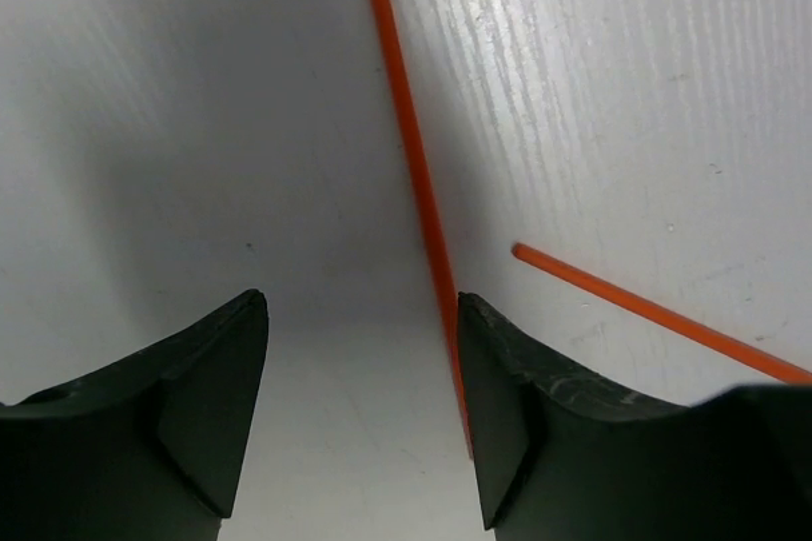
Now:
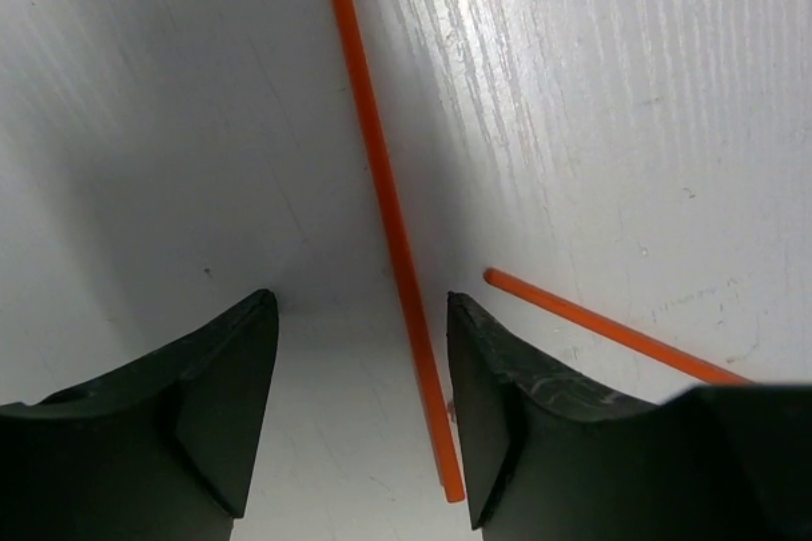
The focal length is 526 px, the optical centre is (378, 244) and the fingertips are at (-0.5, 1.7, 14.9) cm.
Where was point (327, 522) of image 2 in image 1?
[361, 495]
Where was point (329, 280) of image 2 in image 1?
[362, 255]
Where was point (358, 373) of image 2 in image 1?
[390, 346]
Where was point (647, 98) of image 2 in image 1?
[672, 74]
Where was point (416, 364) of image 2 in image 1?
[446, 336]
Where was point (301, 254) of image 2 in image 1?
[336, 229]
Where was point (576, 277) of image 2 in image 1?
[602, 252]
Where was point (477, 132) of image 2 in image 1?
[505, 110]
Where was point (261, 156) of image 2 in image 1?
[298, 136]
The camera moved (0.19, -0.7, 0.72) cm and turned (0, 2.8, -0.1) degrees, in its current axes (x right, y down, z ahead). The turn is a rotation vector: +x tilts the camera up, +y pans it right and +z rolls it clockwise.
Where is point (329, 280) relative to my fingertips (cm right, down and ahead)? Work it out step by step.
Match in image 1: (362, 255)
Lens distortion: small
Without the rotation = (362, 255) rotated by (0, -2.8, 0.1) degrees = (336, 255)
Parallax in y = 255 - 280 = -25 px
Pixels from centre = 255 - 244 = 11 px
Depth = (focal length * move down - pixels from centre * move ahead) / parallax = (526 * (-0.7) - 11 * 0.72) / (-25) = (-368.2 - 7.92) / (-25) = -376.12 / (-25) = 15.0 cm
Right of the camera = (x - centre x) * depth / focal length = (329 - 378) * 15.0 / 526 = -1.4 cm
Down from the camera = (y - centre y) * depth / focal length = (280 - 244) * 15.0 / 526 = 1.0 cm
From the fingertips = (right, down, depth) - fingertips = (-1.4, 1.0, 15.0) - (-0.5, 1.7, 14.9) = (-0.9, -0.7, 0.1) cm
Between the fingers? maybe
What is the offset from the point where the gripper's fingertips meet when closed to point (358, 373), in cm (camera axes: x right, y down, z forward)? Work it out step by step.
Match in image 1: (390, 346)
Lens distortion: small
Without the rotation = (390, 346) rotated by (0, -2.8, 0.1) degrees = (364, 346)
Parallax in y = 346 - 373 = -27 px
Pixels from centre = 346 - 244 = 102 px
Depth = (focal length * move down - pixels from centre * move ahead) / parallax = (526 * (-0.7) - 102 * 0.72) / (-27) = (-368.2 - 73.44) / (-27) = -441.64 / (-27) = 16.4 cm
Right of the camera = (x - centre x) * depth / focal length = (358 - 378) * 16.4 / 526 = -0.6 cm
Down from the camera = (y - centre y) * depth / focal length = (373 - 244) * 16.4 / 526 = 4.0 cm
From the fingertips = (right, down, depth) - fingertips = (-0.6, 4.0, 16.4) - (-0.5, 1.7, 14.9) = (-0.1, 2.3, 1.5) cm
Between the fingers? no
